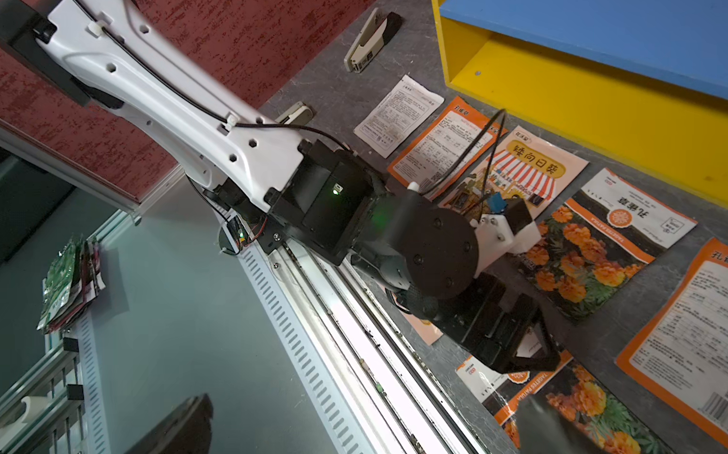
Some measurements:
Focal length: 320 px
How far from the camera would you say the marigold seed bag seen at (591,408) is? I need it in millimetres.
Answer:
Approximately 342 mm
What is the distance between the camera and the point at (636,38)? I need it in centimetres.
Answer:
Approximately 33.9 cm
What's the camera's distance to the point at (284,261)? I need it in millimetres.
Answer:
Approximately 558 mm
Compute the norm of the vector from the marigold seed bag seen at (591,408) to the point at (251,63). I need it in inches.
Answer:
Approximately 33.7 in
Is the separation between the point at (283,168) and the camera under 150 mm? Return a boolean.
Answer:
False
